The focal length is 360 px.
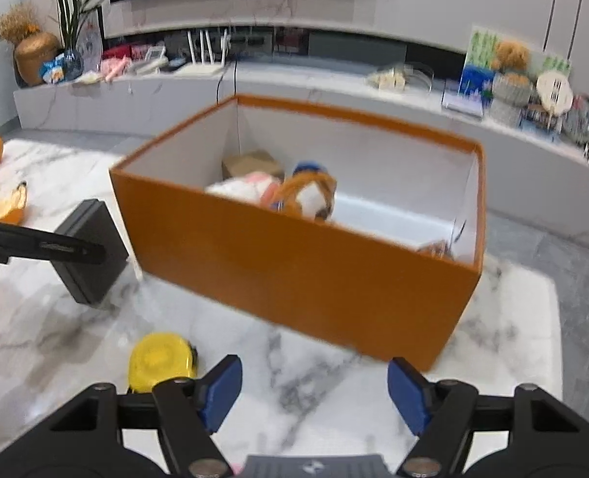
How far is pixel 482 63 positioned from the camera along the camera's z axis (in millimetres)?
1085

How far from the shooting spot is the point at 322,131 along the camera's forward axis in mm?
411

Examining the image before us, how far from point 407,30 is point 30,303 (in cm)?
138.2

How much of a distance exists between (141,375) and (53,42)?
2438mm

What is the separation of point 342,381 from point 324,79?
1236 millimetres

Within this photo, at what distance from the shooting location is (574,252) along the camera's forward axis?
1.01 meters

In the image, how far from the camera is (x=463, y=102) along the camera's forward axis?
3.728 ft

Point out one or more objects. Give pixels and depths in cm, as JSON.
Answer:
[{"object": "orange box", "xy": [303, 266], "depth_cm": 25.0}, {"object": "small cardboard box", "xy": [252, 164], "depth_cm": 42.3}, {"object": "cluttered TV console", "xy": [322, 86], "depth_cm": 120.5}, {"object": "plush toy", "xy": [308, 193], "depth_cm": 31.3}, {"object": "yellow tape measure", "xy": [162, 361], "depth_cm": 25.3}]

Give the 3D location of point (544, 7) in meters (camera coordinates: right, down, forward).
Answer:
(0.845, -0.853, 0.858)

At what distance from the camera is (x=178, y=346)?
26.3cm

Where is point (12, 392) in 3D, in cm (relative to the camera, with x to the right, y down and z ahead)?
(-26.1, 12.9, 23.6)

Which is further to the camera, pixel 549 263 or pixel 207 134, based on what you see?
pixel 549 263

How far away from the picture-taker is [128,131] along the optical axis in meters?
1.65

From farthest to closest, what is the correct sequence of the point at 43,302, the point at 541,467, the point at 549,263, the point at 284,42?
the point at 284,42 > the point at 549,263 > the point at 43,302 > the point at 541,467

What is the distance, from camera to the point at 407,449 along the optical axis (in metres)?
0.22

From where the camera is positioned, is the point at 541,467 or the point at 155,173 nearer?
the point at 541,467

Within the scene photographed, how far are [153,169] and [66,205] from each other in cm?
23.2

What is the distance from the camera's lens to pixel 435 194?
39.6 centimetres
